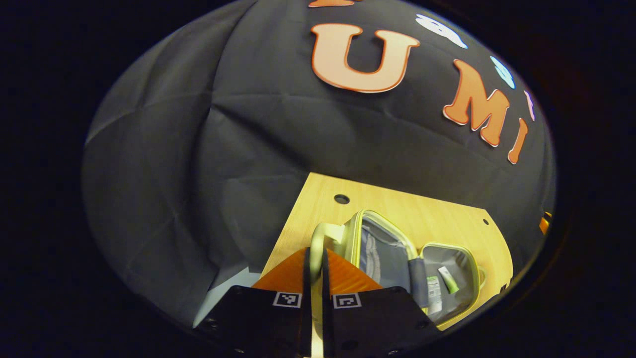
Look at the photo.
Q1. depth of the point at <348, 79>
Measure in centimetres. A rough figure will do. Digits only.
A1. 38

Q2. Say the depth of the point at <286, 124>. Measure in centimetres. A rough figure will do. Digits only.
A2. 52

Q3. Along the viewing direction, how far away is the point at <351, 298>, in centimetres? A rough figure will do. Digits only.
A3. 6

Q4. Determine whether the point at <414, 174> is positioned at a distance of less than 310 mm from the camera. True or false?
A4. false

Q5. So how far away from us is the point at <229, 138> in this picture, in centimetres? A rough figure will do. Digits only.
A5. 50

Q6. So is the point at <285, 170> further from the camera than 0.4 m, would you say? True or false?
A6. true

